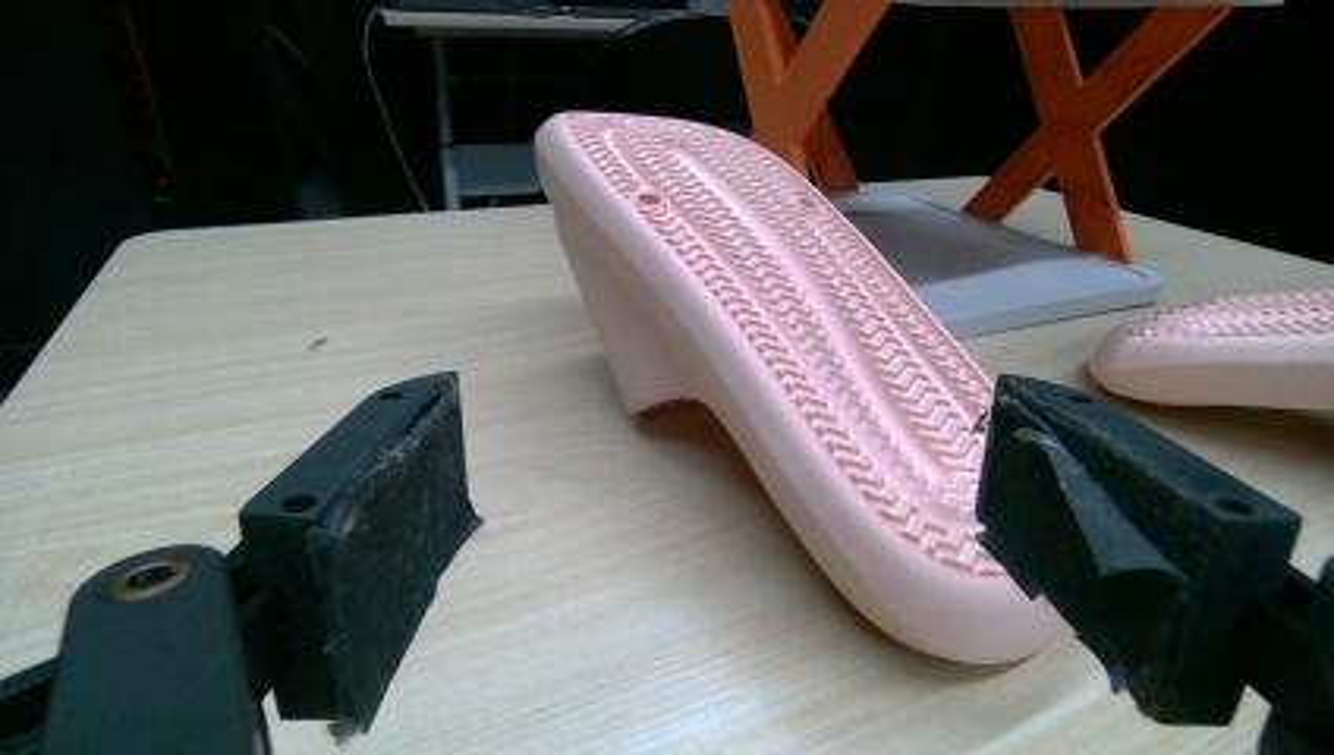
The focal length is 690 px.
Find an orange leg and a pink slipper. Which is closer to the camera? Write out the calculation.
Orange leg: pixel (1080, 105), depth ≈ 45.0 cm
Pink slipper: pixel (762, 322), depth ≈ 20.9 cm
Depths: 20.9 < 45.0
Closer: pink slipper
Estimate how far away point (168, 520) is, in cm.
21.0
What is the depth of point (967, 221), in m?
0.53
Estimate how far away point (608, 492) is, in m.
0.23
